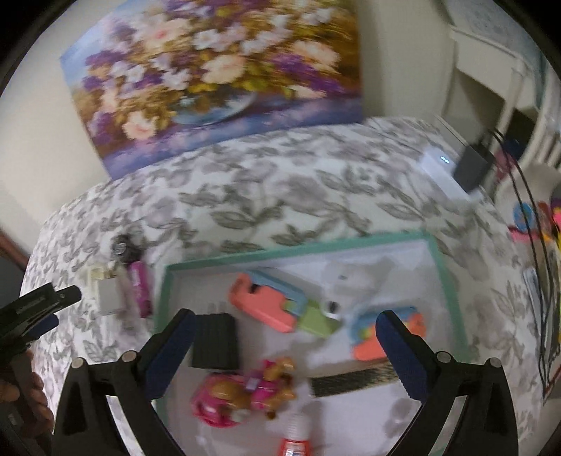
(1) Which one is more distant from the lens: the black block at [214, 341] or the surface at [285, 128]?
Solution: The surface at [285, 128].
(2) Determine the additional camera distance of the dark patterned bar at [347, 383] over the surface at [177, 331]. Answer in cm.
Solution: 6.3 cm farther.
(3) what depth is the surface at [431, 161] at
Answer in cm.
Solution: Roughly 25.8 cm.
